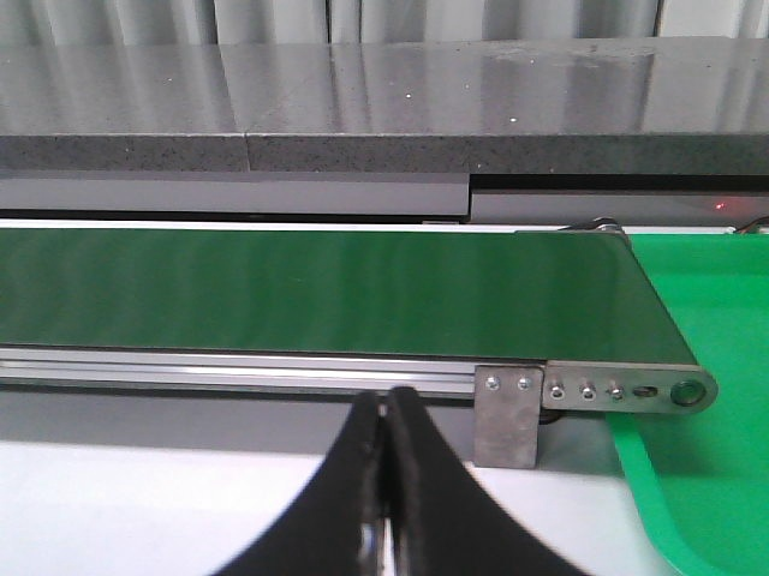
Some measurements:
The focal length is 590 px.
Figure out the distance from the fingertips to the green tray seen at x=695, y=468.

approx. 10.8 in

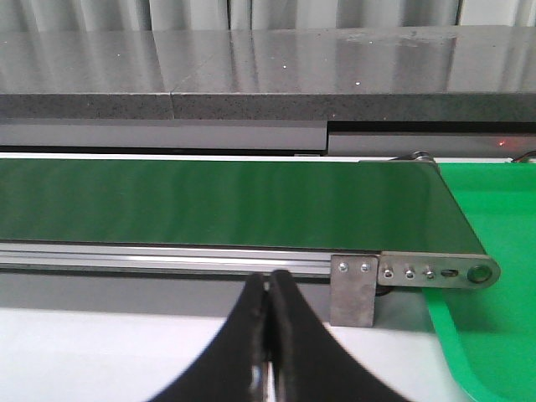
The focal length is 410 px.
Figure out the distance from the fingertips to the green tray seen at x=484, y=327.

approx. 10.8 in

